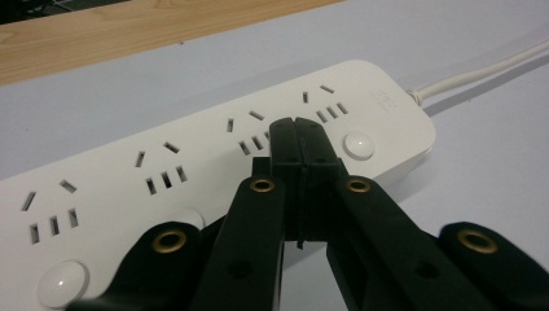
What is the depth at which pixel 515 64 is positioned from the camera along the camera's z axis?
208mm

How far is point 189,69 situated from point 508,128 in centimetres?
22.3

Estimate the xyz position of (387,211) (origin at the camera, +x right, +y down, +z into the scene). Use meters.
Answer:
(0.027, 0.014, 0.068)

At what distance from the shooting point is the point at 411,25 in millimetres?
245

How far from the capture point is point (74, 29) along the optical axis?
0.236 meters

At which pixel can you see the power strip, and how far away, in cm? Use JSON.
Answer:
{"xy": [214, 170], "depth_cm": 12.0}

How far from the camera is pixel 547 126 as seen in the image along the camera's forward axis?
19.5 cm

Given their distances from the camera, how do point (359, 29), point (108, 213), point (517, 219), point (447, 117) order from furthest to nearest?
point (359, 29) → point (447, 117) → point (517, 219) → point (108, 213)

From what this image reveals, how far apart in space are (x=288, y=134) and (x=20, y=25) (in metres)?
0.272

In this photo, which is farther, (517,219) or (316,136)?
(517,219)

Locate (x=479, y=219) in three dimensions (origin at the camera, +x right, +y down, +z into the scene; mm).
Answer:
(114, 35, 155)

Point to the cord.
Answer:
(481, 71)

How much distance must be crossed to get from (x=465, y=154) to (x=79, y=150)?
231 millimetres

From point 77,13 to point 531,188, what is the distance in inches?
14.53

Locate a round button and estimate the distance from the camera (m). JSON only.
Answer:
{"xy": [359, 145], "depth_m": 0.130}

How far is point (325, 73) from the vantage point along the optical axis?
0.510ft

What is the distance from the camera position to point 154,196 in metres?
0.112

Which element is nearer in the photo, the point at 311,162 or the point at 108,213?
the point at 311,162

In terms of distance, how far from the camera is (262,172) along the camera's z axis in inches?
3.69

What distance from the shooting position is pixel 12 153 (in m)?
0.153
